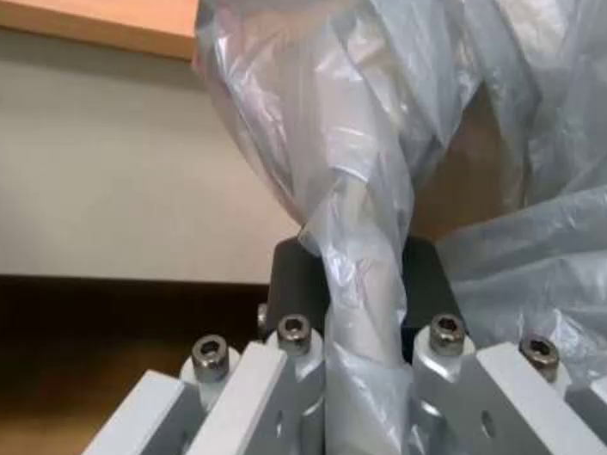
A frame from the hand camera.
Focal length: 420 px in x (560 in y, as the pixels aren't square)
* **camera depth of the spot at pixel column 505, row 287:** 15 cm
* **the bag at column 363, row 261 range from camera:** 10 cm
